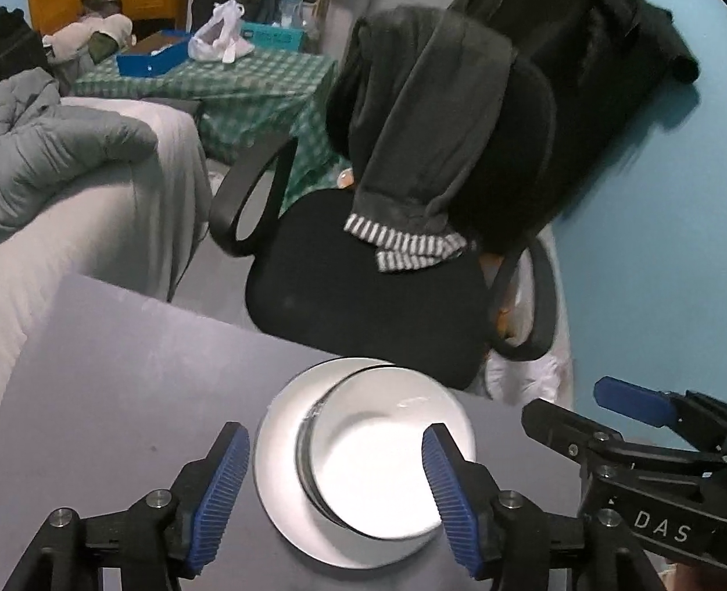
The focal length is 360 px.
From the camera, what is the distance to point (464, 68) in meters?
0.523

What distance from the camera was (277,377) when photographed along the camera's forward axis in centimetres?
30.5

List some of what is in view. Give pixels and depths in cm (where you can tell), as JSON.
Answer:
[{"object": "bed", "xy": [15, 246]}, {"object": "white plate", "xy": [278, 486], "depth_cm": 22.4}, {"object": "black office chair", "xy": [380, 294], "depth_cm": 64.0}, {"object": "blue wall", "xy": [655, 271]}, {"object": "grey table", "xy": [113, 385], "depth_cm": 25.5}]

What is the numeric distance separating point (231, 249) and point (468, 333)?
17.29 inches

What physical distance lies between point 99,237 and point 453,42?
784 mm

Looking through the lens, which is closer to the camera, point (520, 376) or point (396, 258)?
point (396, 258)

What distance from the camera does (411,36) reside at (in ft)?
1.625

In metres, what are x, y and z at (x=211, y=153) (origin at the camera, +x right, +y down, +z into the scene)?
(-0.586, -0.581, 1.248)

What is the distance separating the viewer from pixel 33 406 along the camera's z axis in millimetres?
215

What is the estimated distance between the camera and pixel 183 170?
866mm

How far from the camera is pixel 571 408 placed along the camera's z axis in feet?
2.327

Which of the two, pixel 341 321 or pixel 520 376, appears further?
pixel 520 376

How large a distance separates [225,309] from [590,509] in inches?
41.94

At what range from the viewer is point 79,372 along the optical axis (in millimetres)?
249

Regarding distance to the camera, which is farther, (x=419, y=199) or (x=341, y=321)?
(x=419, y=199)

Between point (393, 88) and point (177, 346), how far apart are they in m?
0.551

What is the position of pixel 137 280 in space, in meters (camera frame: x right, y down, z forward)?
(-0.575, -0.054, 0.784)

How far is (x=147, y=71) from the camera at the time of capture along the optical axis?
0.978m
